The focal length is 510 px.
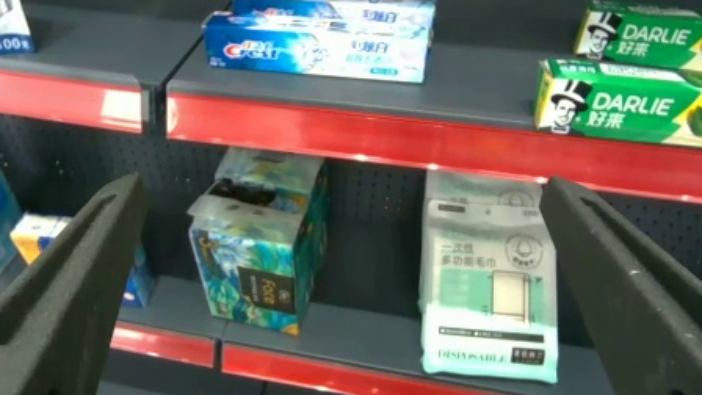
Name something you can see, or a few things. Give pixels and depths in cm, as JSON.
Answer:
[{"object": "white pouch", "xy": [486, 292], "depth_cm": 70.0}]

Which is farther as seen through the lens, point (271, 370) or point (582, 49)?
point (271, 370)

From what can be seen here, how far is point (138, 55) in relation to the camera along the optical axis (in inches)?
18.63

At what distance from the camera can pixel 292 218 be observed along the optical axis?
616 millimetres

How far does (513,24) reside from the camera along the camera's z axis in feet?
1.879

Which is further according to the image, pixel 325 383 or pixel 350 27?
pixel 325 383

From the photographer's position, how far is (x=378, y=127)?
428 millimetres

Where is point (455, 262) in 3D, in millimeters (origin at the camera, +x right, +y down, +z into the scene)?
(141, 89, 710)

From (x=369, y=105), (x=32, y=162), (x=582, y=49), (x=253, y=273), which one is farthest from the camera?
(x=32, y=162)

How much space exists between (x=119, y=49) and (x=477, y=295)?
522 mm

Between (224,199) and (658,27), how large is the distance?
475mm

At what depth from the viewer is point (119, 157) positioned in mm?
846

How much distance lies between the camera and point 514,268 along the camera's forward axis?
2.337 feet

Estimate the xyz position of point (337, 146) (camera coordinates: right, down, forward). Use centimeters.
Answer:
(-1.2, -4.2, 43.7)

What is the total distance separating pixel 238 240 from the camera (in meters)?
0.595

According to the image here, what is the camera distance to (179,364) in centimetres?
101.8

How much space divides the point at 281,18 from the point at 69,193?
0.608 meters

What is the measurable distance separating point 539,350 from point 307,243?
333 mm
